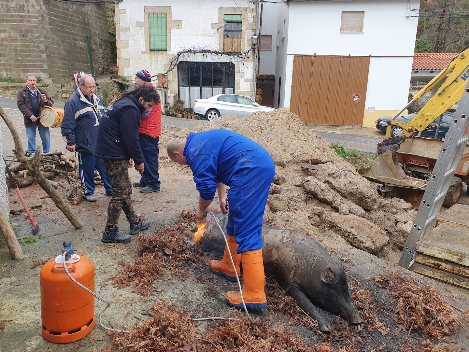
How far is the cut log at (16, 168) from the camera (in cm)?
384.6
